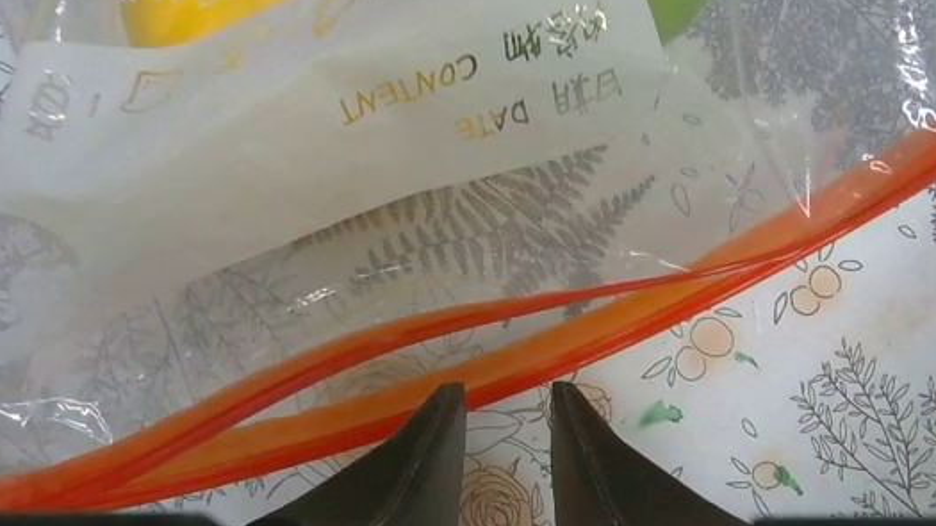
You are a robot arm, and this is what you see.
Q1. from the fingertips, is the red-orange zip strip under 5cm away
A1. Nope.

